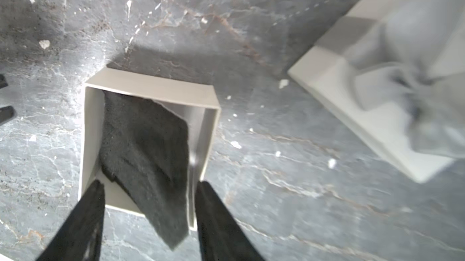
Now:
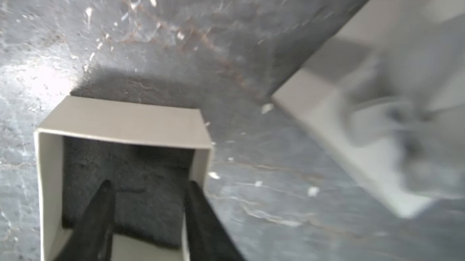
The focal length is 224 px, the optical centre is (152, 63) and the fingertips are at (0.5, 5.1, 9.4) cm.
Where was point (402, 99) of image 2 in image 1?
[404, 64]
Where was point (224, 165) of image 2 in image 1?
[245, 136]
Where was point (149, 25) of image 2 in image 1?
[178, 13]
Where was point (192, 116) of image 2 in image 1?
[207, 86]
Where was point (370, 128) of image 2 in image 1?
[374, 92]
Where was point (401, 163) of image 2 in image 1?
[409, 126]
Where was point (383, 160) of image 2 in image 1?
[392, 125]
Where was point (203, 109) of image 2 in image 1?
[225, 84]
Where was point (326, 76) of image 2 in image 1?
[333, 49]
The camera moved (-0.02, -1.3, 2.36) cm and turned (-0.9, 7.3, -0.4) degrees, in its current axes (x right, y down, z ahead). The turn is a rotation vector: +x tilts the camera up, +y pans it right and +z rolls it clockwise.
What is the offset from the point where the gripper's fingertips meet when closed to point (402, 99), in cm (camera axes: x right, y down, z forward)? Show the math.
Match in image 1: (404, 64)
Lens distortion: small
Without the rotation = (404, 64) rotated by (0.9, -7.3, 0.4) degrees = (347, 62)
Parallax in x = 347 − 402 = -55 px
Pixels from centre = 347 − 152 = 195 px
Depth = (focal length × move right − pixels from centre × move ahead) / parallax = (224 × (-0.02) − 195 × 2.36) / (-55) = (-4.48 − 460.2) / (-55) = -464.68 / (-55) = 8.4 cm
Right of the camera = (x − centre x) × depth / focal length = (402 − 152) × 8.4 / 224 = 9.4 cm
Down from the camera = (y − centre y) × depth / focal length = (99 − 63) × 8.4 / 224 = 1.4 cm
From the fingertips = (right, down, depth) − fingertips = (9.4, 1.4, 8.4) − (0.5, 5.1, 9.4) = (8.9, -3.7, -1.0) cm
Between the fingers? no
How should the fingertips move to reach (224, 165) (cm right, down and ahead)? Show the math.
Match in image 1: (245, 136)
Lens distortion: small
Without the rotation = (245, 136) rotated by (0.9, -7.3, 0.4) degrees = (212, 130)
Parallax in y = 130 − 165 = -35 px
Pixels from centre = 130 − 63 = 67 px
Depth = (focal length × move down − pixels from centre × move ahead) / parallax = (224 × (-1.3) − 67 × 2.36) / (-35) = (-291.2 − 158.12) / (-35) = -449.32 / (-35) = 12.8 cm
Right of the camera ≈ 4.1 cm
Down from the camera ≈ 5.5 cm
From the fingertips = (right, down, depth) − fingertips = (4.1, 5.5, 12.8) − (0.5, 5.1, 9.4) = (3.6, 0.4, 3.4) cm
Between the fingers? no
